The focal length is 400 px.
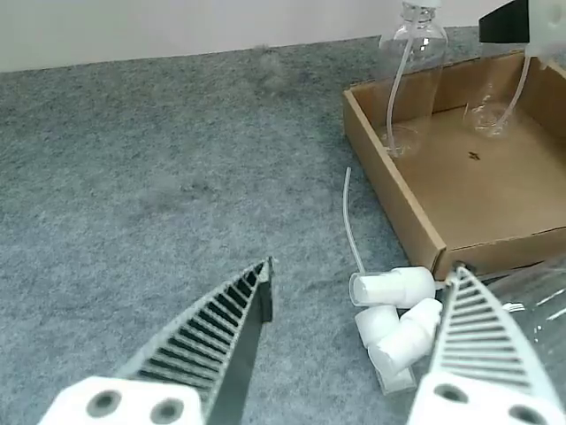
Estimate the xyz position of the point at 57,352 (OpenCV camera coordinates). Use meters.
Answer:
(-0.133, 0.083, 0.237)

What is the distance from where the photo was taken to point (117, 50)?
1.414 feet

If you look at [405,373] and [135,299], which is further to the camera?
[135,299]

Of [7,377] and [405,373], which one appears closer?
[405,373]

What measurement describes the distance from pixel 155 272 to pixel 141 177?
0.306 feet

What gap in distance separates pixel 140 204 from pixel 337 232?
150 mm

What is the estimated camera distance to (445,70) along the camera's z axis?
11.98 inches

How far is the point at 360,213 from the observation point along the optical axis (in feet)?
0.913

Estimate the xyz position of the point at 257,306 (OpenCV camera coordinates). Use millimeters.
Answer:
(-7, 27, 115)

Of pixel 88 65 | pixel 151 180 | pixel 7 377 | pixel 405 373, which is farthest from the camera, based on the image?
pixel 88 65

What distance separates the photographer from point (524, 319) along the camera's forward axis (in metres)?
0.220

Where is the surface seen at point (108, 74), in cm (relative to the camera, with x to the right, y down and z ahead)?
(-18.3, -14.5, 42.2)

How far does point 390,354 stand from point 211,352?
12.0 cm

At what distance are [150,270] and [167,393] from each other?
0.202 metres

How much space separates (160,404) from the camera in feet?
0.241

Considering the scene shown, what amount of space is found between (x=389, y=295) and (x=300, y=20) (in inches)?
12.26

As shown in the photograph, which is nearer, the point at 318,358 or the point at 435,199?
the point at 318,358

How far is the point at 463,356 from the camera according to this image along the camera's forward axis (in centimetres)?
8.7

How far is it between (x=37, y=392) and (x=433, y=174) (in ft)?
0.942

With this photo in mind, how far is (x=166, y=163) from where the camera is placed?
0.329 m

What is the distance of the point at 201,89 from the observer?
389 millimetres

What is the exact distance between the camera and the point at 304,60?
40.5 cm

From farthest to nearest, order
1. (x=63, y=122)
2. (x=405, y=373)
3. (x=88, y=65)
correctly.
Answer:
(x=88, y=65) → (x=63, y=122) → (x=405, y=373)
